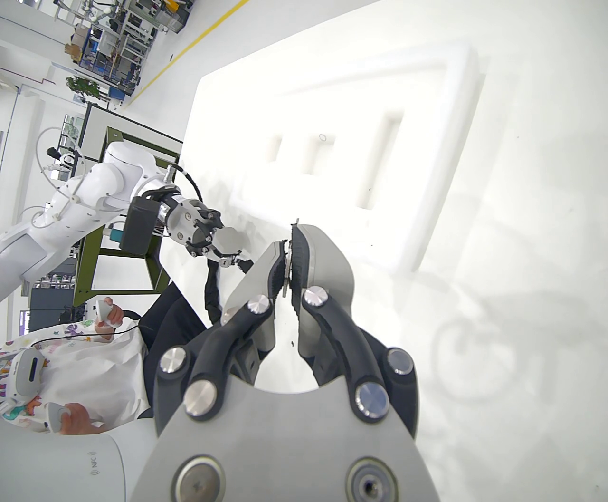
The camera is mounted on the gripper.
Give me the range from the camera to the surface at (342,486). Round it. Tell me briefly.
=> Depth: 4 cm.
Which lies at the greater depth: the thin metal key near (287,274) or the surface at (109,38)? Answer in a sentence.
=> The surface at (109,38) lies farther out.
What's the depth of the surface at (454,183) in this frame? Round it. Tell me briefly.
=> Roughly 20 cm.
